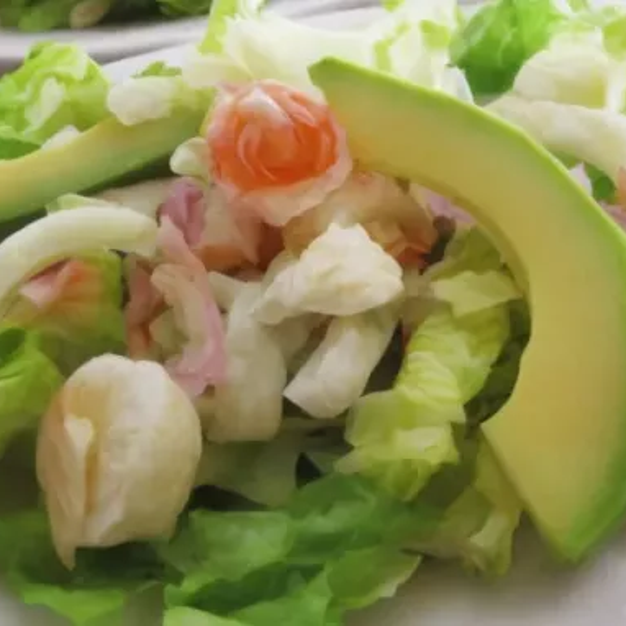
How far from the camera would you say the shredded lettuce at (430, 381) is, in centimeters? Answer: 33.7 centimeters.
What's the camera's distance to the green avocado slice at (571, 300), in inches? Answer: 13.0 inches.
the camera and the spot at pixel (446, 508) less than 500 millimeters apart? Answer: Yep.
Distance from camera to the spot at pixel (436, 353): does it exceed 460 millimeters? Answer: Nope.
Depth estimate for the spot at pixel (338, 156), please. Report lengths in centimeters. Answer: 35.8 centimeters.
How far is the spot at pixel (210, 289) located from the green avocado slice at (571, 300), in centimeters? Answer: 7.1 centimeters.
